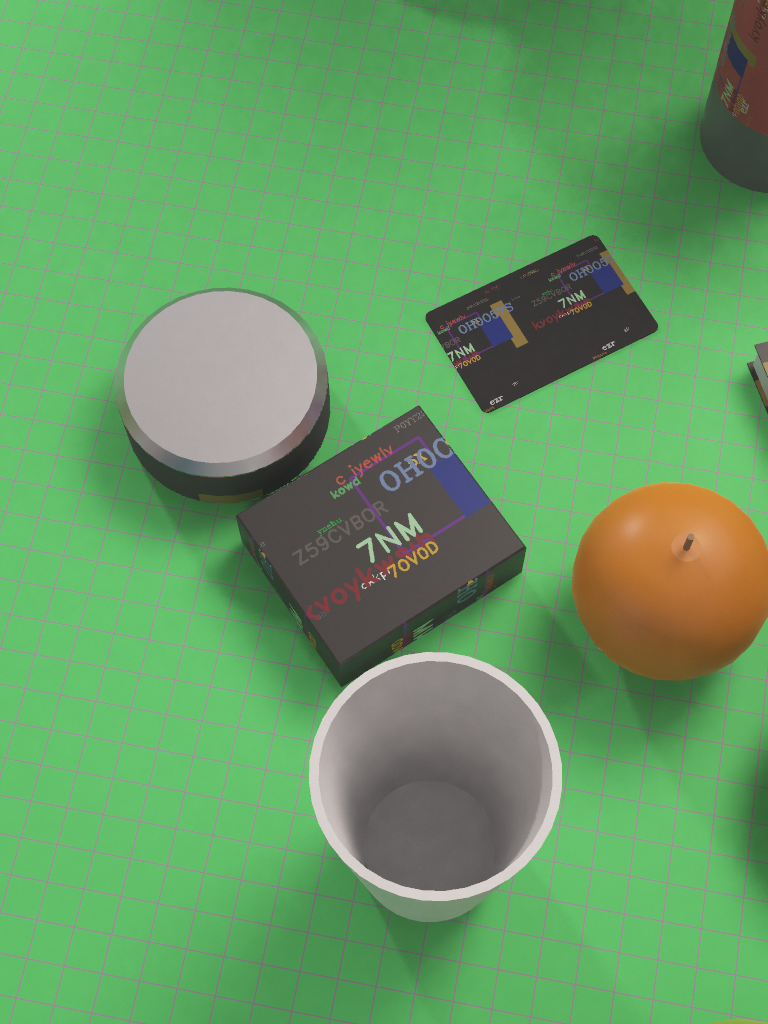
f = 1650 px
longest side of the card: 0.085 m
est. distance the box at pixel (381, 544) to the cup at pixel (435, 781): 0.092 m
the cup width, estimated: 0.078 m
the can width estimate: 0.083 m
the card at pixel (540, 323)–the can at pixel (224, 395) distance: 0.143 m
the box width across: 0.088 m
